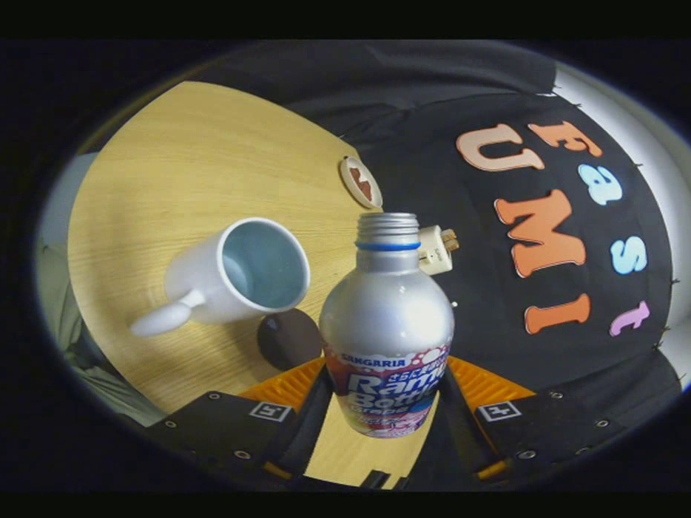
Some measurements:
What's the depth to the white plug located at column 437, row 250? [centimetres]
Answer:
61.6cm
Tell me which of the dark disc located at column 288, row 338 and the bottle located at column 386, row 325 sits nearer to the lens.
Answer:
the bottle
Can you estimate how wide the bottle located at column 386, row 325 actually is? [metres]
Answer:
0.061m
